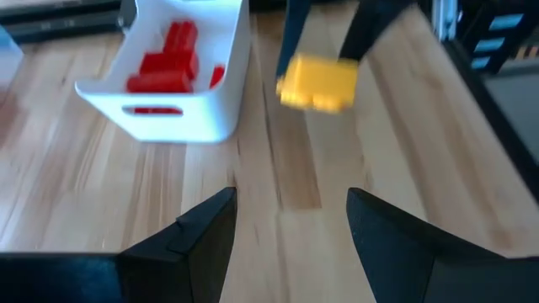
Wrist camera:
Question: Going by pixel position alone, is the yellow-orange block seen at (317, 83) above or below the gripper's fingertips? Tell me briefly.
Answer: In the frame, the yellow-orange block seen at (317, 83) is above the gripper's fingertips.

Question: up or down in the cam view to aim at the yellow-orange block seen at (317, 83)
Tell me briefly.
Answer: Up, in its own frame.

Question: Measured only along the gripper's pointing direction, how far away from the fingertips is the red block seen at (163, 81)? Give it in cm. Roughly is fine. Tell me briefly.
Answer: Close to 21 centimetres.

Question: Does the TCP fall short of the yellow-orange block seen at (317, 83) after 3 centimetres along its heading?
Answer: yep

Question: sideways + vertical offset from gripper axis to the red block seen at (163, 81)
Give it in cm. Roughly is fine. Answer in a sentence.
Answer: The gripper should go 13 centimetres to the left and 3 centimetres up.

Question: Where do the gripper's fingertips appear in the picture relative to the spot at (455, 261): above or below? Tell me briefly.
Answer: In the picture, the gripper's fingertips are above the spot at (455, 261).

